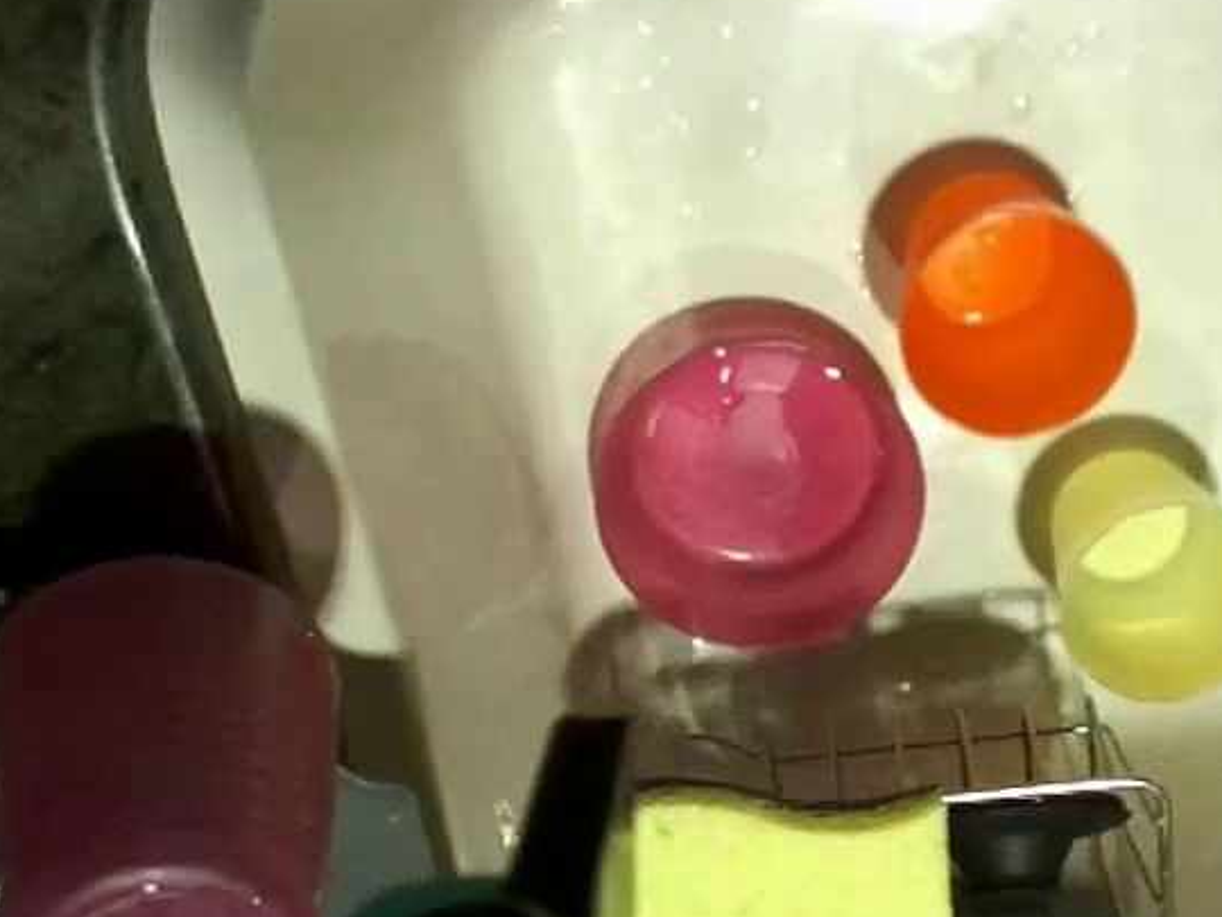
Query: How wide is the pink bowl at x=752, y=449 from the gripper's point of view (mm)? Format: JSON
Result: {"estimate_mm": 121}
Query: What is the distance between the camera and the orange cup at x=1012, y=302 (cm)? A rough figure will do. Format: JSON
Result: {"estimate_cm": 54}
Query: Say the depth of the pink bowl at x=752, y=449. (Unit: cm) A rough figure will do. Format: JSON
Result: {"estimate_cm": 63}
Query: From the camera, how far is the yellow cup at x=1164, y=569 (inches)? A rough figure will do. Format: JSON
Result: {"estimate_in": 23}
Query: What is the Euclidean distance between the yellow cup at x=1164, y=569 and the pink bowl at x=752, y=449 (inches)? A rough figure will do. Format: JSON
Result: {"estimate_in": 6}
